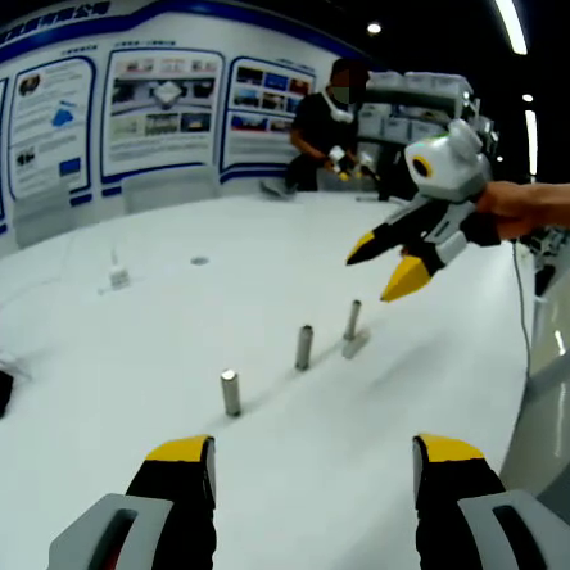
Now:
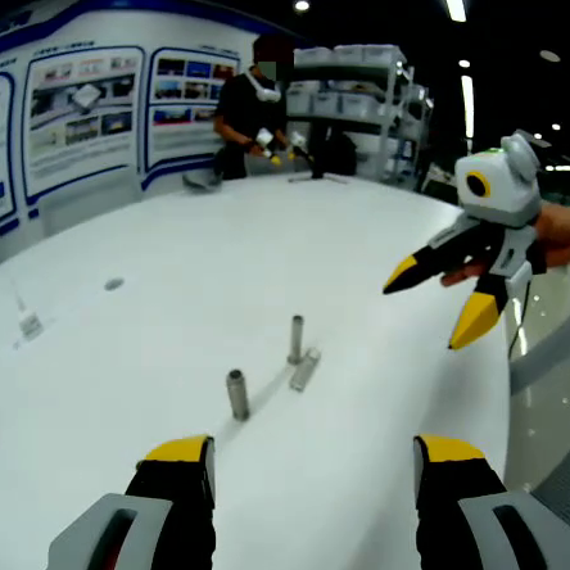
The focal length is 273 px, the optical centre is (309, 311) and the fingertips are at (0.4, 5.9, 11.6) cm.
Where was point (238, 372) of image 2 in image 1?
[309, 328]
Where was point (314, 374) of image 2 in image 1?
[363, 350]
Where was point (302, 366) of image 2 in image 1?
[354, 342]
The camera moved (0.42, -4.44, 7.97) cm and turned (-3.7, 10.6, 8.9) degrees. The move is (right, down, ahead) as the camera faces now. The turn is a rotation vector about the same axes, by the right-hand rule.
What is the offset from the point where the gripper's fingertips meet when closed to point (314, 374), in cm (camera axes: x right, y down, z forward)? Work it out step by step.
In image 1: (363, 350)
Lens distortion: small
Without the rotation = (363, 350) rotated by (3.7, -10.6, -8.9) degrees = (316, 327)
Shift in y = 327 - 374 = -47 px
Pixels from centre = 327 - 311 = 16 px
Depth = (focal length × move down - pixels from centre × move ahead) / shift = (273 × (-4.44) - 16 × 7.97) / (-47) = (-1212.12 - 127.52) / (-47) = -1339.64 / (-47) = 28.5 cm
Right of the camera = (x - centre x) × depth / focal length = (314 - 309) × 28.5 / 273 = 0.5 cm
Down from the camera = (y - centre y) × depth / focal length = (374 - 311) × 28.5 / 273 = 6.6 cm
From the fingertips = (right, down, depth) - fingertips = (0.5, 6.6, 28.5) - (0.4, 5.9, 11.6) = (0.1, 0.7, 16.9) cm
Between the fingers? no
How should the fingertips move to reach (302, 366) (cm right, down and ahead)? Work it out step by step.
In image 1: (354, 342)
Lens distortion: small
Without the rotation = (354, 342) rotated by (3.7, -10.6, -8.9) degrees = (306, 321)
Shift in y = 321 - 366 = -45 px
Pixels from centre = 321 - 311 = 10 px
Depth = (focal length × move down - pixels from centre × move ahead) / shift = (273 × (-4.44) - 10 × 7.97) / (-45) = (-1212.12 - 79.7) / (-45) = -1291.82 / (-45) = 28.7 cm
Right of the camera = (x - centre x) × depth / focal length = (302 - 309) × 28.7 / 273 = -0.7 cm
Down from the camera = (y - centre y) × depth / focal length = (366 - 311) × 28.7 / 273 = 5.8 cm
From the fingertips = (right, down, depth) - fingertips = (-0.7, 5.8, 28.7) - (0.4, 5.9, 11.6) = (-1.1, -0.1, 17.1) cm
Between the fingers? no
